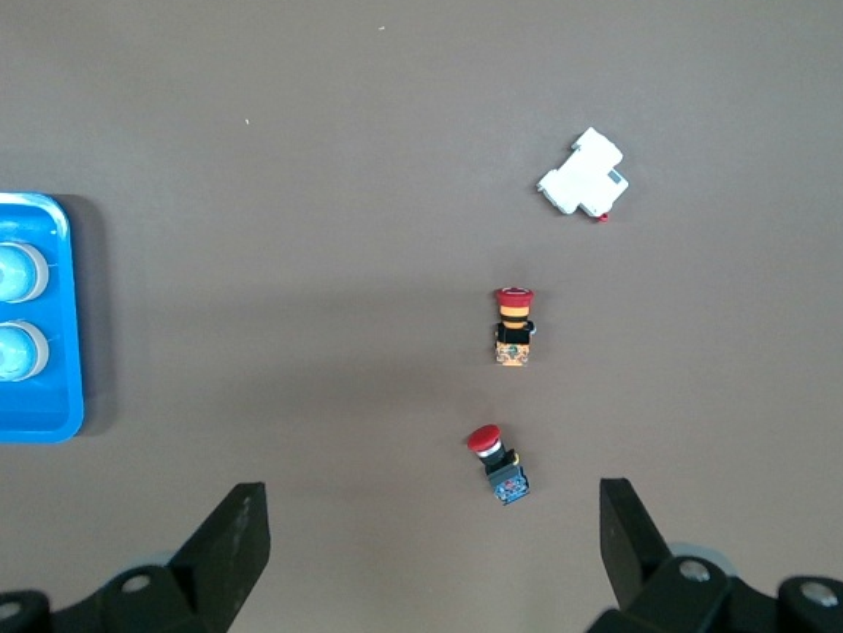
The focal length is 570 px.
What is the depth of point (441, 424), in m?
0.611
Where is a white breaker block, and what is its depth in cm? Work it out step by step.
Position in the image: (582, 176)
Edges: (561, 210), (617, 149)
Size in pixels = sqrt((617 - 561)^2 + (210 - 149)^2) = 83 px
Real size: about 7.8 cm
Depth = focal length * real size / size in pixels = 570 * 7.8 / 83 = 53.6 cm
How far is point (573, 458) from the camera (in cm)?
61.2
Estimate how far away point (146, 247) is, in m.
0.596
